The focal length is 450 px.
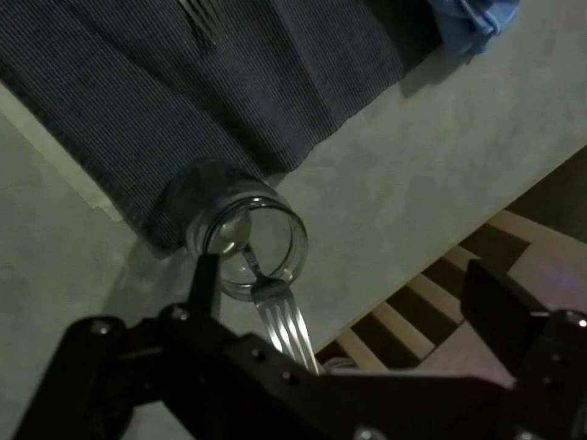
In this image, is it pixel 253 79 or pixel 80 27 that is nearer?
pixel 80 27

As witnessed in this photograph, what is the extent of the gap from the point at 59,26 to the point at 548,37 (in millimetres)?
482

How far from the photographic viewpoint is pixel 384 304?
1.772 ft

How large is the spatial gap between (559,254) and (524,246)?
39 millimetres

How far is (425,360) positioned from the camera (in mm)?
531

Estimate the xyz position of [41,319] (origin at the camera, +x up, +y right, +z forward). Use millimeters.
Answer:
(-87, -219, 376)

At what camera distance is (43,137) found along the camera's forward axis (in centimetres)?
33.3

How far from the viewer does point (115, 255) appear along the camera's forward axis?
385mm

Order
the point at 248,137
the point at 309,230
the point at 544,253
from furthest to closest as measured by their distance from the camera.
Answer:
the point at 544,253 > the point at 309,230 > the point at 248,137

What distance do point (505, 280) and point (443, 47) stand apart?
0.370m

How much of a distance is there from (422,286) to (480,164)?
155 mm

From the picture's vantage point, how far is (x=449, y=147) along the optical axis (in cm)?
49.5

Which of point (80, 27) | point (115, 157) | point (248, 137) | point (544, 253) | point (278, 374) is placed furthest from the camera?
point (544, 253)

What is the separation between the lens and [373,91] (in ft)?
1.430

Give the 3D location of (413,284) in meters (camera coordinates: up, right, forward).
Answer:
(-0.077, 0.142, 0.544)

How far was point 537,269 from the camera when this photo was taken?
1.701 feet

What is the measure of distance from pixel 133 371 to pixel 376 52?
38.8cm

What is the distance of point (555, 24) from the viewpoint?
49.8 cm

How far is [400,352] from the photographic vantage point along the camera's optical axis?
0.551 metres

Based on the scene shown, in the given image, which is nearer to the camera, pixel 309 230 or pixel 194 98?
pixel 194 98

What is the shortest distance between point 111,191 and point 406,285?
355mm

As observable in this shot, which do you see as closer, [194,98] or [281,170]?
[194,98]

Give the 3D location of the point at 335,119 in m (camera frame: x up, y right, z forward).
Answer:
(0.094, 0.038, 0.421)
